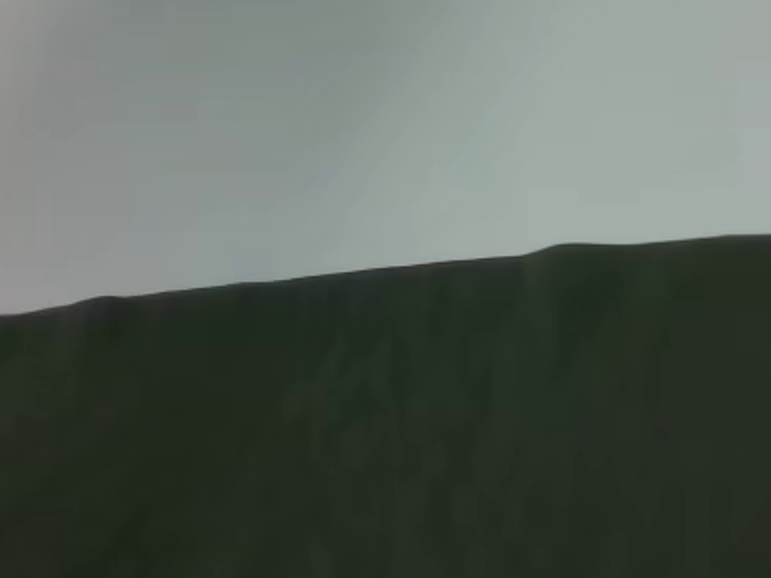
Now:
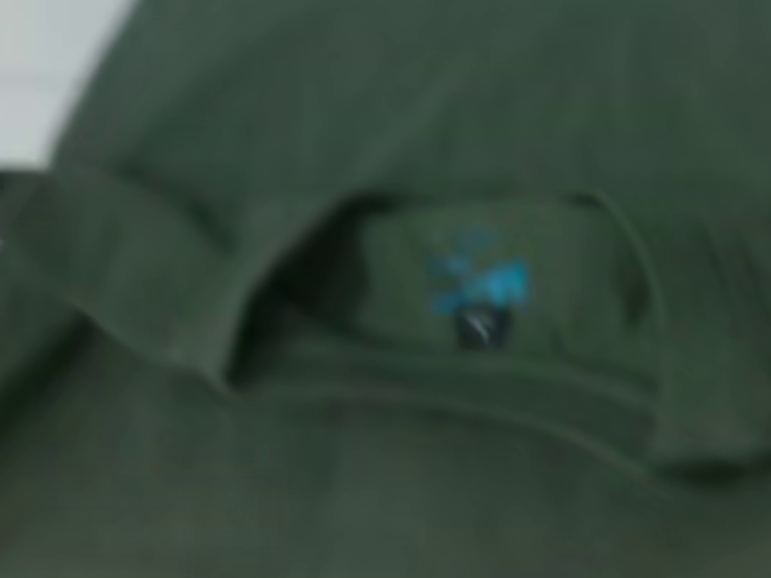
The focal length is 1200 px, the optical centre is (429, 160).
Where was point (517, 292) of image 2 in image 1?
out of view
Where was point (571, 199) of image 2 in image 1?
out of view
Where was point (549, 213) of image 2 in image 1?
out of view
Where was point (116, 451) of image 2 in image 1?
out of view
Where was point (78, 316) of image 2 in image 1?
out of view
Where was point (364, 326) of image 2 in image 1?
out of view
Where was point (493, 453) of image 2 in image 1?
out of view
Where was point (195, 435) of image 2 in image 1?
out of view
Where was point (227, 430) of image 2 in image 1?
out of view
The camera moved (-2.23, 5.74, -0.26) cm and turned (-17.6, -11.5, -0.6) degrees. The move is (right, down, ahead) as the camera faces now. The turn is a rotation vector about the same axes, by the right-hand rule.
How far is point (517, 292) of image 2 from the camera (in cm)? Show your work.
Same point in image 1: out of view, so can't triangulate
Depth by eye ~ 39.3 cm
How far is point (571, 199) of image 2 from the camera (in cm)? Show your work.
Same point in image 1: out of view, so can't triangulate
Depth by eye ~ 40.5 cm
